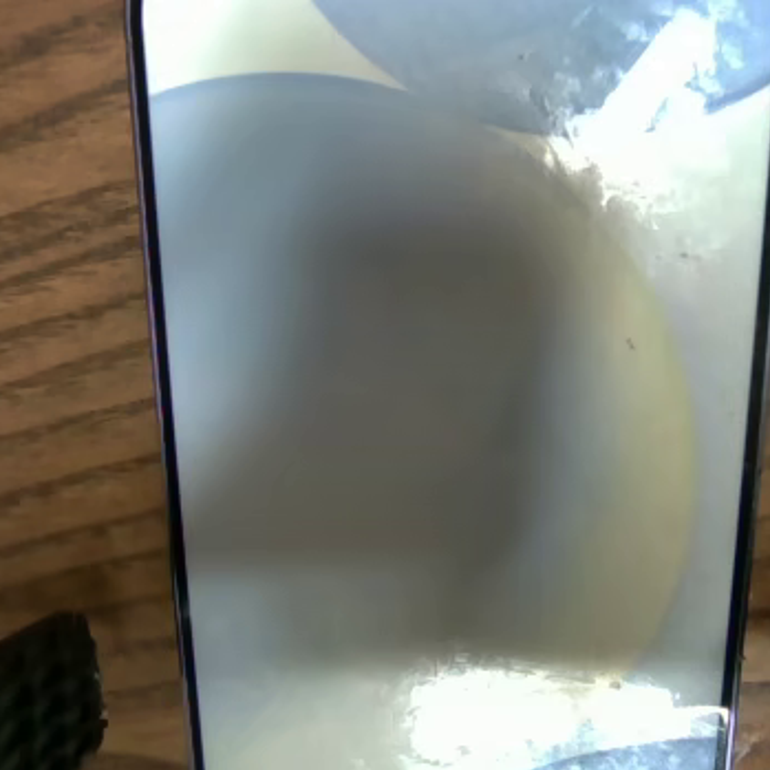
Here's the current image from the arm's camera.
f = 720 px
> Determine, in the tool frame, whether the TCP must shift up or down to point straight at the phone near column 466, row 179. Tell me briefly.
It's up.
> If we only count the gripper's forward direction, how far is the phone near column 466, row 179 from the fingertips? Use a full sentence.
The remaining forward travel before the fingers are even with the phone near column 466, row 179 is 1.6 cm.
